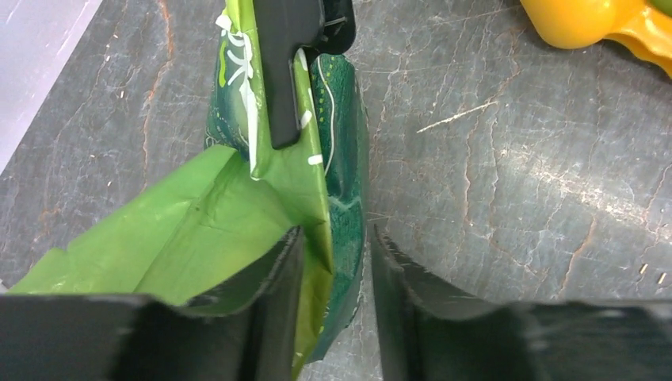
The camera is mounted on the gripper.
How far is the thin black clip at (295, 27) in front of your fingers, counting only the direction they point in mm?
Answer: 54 millimetres
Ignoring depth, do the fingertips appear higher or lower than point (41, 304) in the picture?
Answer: higher
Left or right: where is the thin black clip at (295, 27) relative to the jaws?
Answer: left
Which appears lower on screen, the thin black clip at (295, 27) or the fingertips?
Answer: the fingertips
